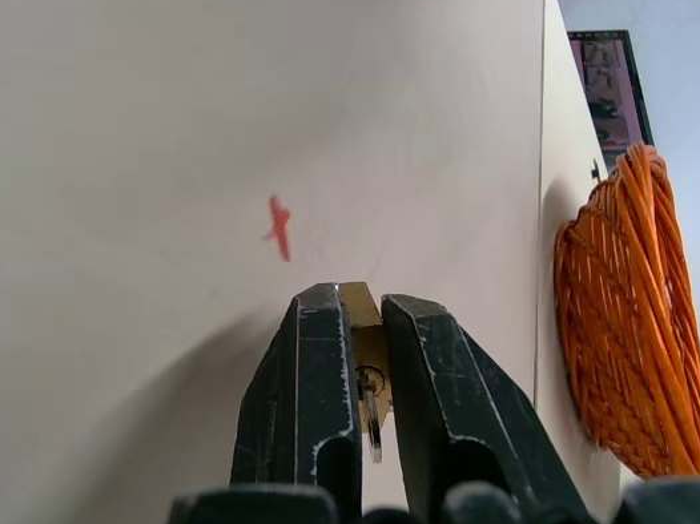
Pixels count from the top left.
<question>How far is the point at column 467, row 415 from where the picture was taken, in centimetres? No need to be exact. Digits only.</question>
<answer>6</answer>
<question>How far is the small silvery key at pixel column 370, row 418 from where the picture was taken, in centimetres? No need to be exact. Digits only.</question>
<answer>9</answer>
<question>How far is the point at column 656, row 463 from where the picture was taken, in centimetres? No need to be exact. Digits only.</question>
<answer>30</answer>
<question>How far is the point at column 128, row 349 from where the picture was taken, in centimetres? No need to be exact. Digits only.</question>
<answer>9</answer>
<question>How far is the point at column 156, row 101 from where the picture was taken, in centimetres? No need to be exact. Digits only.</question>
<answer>11</answer>
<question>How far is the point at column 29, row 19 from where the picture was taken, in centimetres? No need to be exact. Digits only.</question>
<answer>9</answer>
